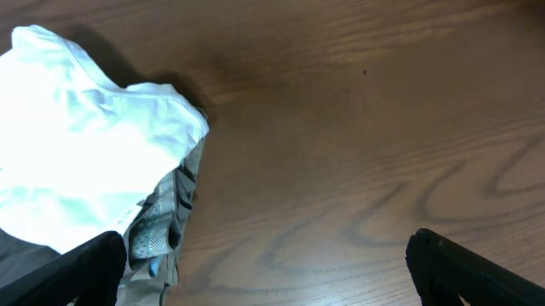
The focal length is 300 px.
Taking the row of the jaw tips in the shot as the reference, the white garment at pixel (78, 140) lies above it.
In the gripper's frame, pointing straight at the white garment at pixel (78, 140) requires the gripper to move down.
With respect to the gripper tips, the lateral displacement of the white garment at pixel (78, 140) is 197 millimeters left.
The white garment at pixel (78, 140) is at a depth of 311 millimeters.
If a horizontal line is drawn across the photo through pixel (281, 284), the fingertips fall above it.
